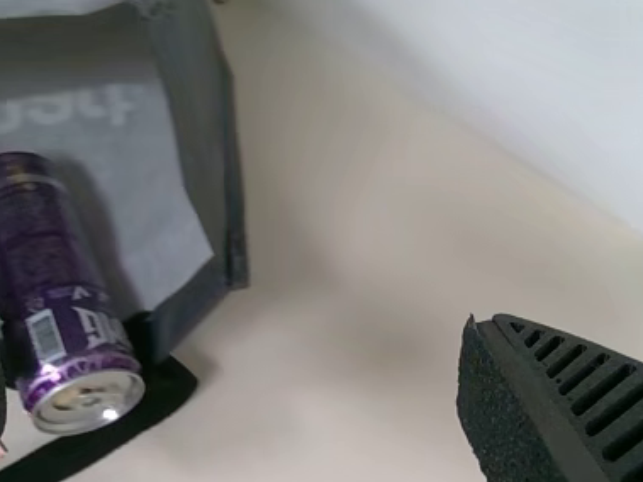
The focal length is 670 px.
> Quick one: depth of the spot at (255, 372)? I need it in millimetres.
388 mm
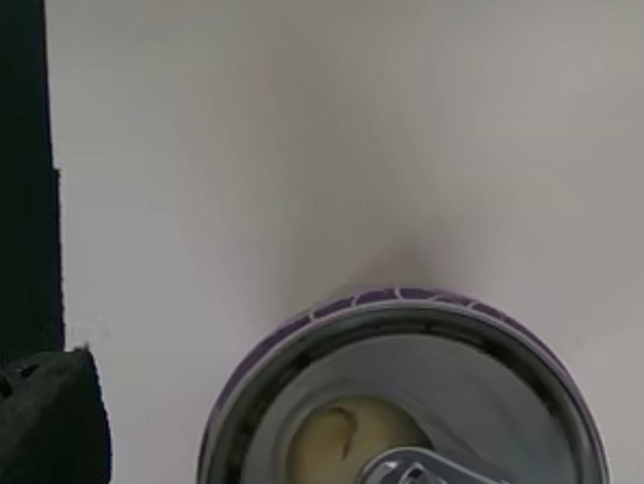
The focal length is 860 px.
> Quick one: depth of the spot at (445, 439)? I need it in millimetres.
111 mm
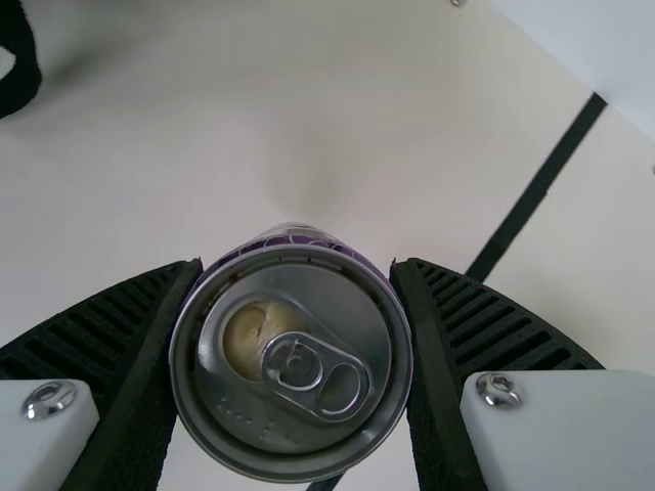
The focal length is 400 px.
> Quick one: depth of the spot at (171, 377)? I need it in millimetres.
88 mm
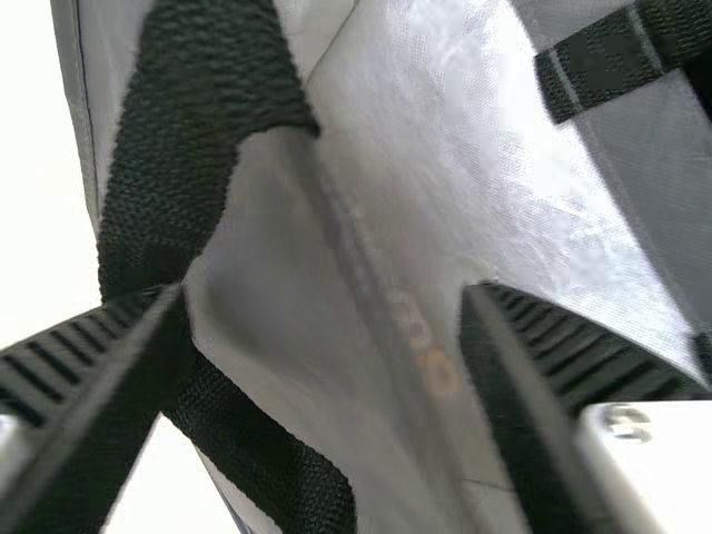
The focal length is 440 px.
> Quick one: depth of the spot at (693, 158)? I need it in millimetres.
150 mm
